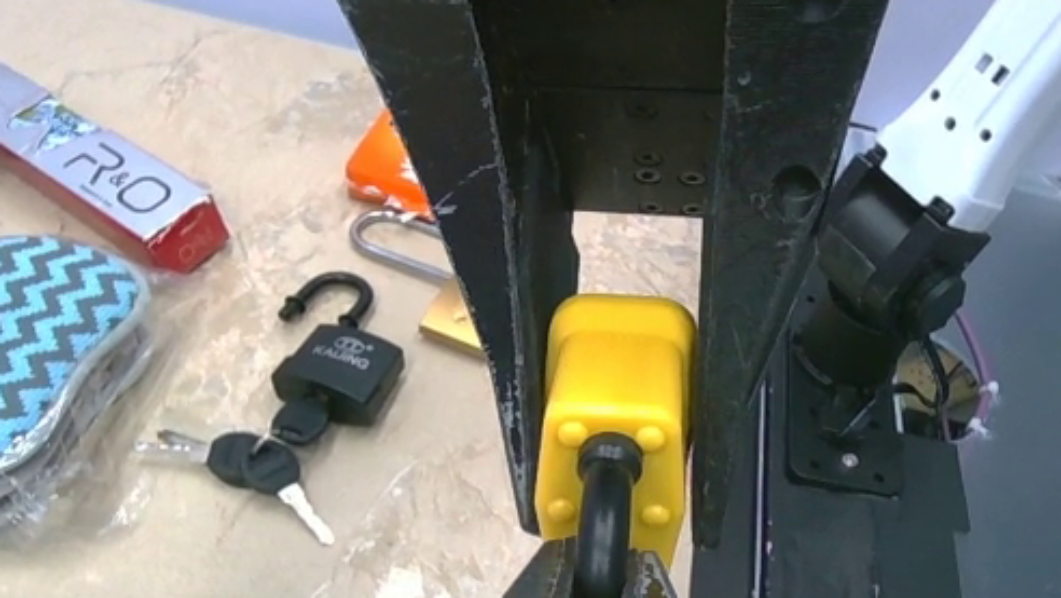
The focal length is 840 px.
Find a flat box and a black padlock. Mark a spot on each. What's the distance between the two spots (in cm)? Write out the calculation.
Flat box: pixel (85, 160), depth ≈ 48.3 cm
Black padlock: pixel (339, 372), depth ≈ 44.7 cm
Offset across the image ≈ 20.5 cm
Depth offset = 48.3 - 44.7 = 3.6 cm
Straight-line distance = √(offset across the image² + depth offset²) = √(20.5² + 3.6²) = 20.8 cm
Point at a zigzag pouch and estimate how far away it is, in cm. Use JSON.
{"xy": [31, 365], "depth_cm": 38.1}
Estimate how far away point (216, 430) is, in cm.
44.3
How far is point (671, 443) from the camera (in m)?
0.142
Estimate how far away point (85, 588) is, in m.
0.382
